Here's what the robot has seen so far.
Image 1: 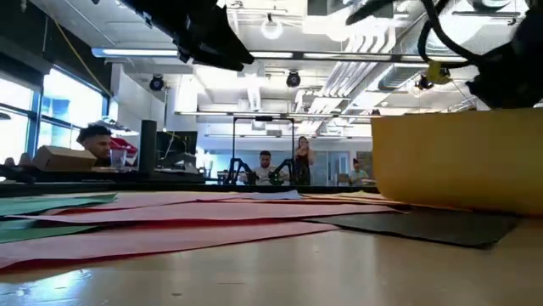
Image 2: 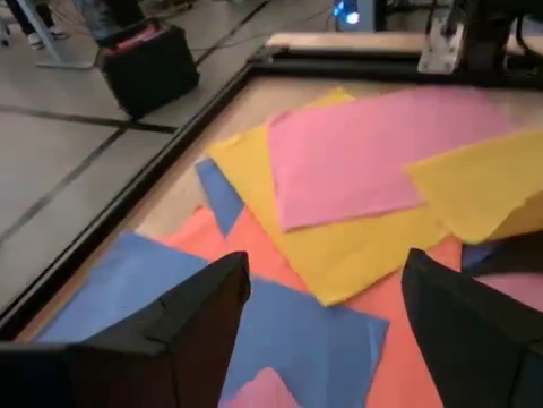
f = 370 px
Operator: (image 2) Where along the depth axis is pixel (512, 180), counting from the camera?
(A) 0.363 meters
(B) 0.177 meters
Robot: A
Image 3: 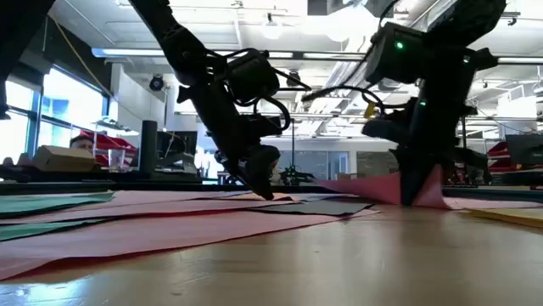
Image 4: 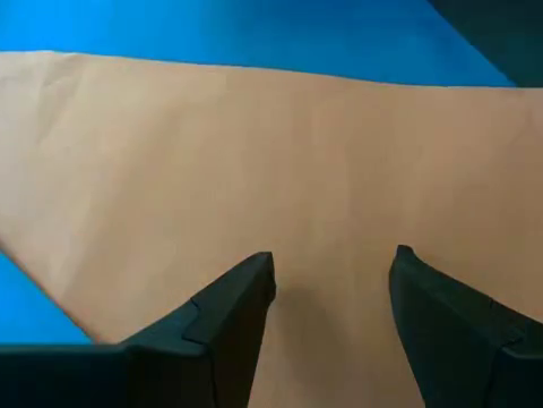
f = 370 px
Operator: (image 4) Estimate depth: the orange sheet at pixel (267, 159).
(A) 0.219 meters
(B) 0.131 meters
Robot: B
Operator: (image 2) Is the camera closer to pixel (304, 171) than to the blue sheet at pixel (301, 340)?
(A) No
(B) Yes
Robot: A
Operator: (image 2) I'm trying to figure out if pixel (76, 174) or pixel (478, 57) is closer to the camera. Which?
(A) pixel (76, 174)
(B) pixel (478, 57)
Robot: B
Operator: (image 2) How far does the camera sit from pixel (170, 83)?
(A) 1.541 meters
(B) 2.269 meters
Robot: B
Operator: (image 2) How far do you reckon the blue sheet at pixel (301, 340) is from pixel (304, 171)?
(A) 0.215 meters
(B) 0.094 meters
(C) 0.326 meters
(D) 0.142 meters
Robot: A
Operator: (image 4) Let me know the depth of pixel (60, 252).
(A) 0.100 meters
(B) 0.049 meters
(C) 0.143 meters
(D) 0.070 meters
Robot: C
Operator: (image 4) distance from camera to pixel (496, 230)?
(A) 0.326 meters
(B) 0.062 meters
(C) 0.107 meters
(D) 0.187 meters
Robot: C
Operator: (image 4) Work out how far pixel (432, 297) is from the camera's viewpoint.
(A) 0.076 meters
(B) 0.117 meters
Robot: A
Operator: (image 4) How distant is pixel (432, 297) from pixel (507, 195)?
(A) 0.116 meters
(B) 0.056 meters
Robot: B
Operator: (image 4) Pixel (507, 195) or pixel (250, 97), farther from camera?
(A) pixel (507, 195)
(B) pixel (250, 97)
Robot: B
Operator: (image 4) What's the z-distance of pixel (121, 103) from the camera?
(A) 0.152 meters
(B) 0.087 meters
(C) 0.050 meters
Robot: A
